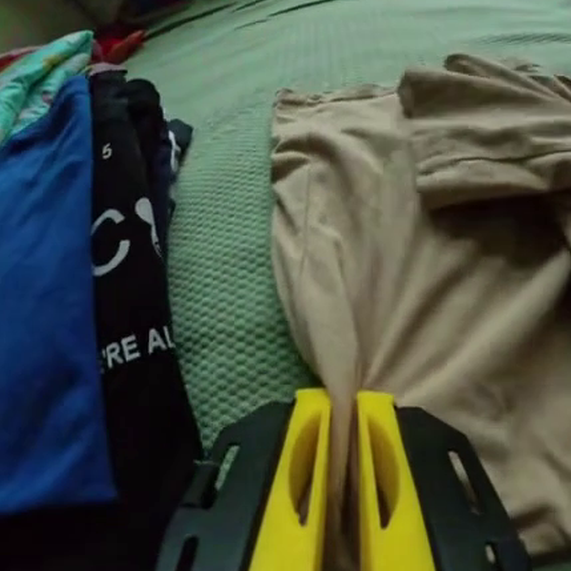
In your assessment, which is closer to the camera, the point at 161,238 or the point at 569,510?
the point at 569,510

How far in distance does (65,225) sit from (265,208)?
0.126m

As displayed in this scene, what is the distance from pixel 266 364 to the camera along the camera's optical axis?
0.201m

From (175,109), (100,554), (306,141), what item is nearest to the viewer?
(100,554)

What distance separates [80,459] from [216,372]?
0.088 m

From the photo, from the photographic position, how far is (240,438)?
9.4cm

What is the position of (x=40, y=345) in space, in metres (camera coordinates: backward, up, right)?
(-0.175, -0.021, -0.128)

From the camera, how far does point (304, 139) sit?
0.926 feet

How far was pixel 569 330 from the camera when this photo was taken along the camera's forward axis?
0.157m

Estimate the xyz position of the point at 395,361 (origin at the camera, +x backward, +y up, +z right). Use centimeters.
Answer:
(-16.6, -3.4, 5.1)

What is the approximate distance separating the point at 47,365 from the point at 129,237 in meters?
0.079

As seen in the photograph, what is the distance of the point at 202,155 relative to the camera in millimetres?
342

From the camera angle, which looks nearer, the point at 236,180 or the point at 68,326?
the point at 68,326

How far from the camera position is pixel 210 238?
0.875 feet

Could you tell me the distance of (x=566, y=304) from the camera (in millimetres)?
162

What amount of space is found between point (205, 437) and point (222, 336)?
5.9 cm

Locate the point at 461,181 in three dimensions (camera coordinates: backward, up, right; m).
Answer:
(-0.192, 0.062, 0.091)

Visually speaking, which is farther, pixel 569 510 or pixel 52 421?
pixel 52 421

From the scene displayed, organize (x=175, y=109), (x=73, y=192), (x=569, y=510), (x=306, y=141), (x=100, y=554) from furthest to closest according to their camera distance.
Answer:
1. (x=175, y=109)
2. (x=306, y=141)
3. (x=73, y=192)
4. (x=100, y=554)
5. (x=569, y=510)

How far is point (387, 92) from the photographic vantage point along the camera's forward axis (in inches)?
11.94

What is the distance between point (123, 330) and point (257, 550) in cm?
14.8

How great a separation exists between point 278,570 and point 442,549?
34mm

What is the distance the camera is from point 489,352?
0.506ft
